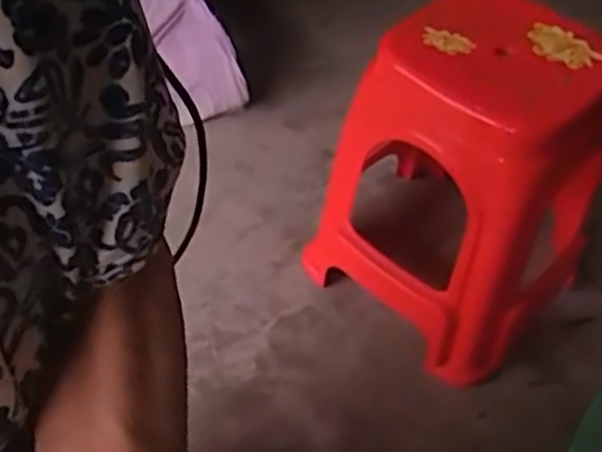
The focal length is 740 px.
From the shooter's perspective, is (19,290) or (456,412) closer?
(19,290)

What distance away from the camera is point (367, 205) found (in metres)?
1.543

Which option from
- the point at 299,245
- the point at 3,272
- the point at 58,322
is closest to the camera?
the point at 3,272

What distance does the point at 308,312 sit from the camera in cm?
124.8

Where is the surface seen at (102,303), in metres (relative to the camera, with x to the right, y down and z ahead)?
(-0.091, 0.035, 0.346)

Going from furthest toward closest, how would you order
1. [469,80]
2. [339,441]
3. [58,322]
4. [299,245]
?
[299,245], [339,441], [469,80], [58,322]

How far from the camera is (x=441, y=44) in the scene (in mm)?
1003

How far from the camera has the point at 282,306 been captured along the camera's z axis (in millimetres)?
1262

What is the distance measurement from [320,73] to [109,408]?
144.8 cm

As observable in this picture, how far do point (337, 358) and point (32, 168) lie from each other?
37.56 inches

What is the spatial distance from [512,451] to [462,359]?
0.474 ft

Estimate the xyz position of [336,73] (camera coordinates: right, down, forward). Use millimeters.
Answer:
(82, -355, 1723)

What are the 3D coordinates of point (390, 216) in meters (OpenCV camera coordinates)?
(0.180, -0.019, 1.495)

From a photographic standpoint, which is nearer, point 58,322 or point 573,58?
point 58,322

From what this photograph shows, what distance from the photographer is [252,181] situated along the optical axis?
148.2 cm

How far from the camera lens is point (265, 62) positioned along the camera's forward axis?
1.969 meters

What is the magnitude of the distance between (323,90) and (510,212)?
32.78 inches

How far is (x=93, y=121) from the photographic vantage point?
0.295 metres

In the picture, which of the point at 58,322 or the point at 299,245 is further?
the point at 299,245

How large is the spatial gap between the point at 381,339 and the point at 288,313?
0.163 meters

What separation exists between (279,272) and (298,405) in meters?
0.266

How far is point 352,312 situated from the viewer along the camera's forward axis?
1.244 m

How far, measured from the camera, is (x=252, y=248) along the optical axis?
1361 mm
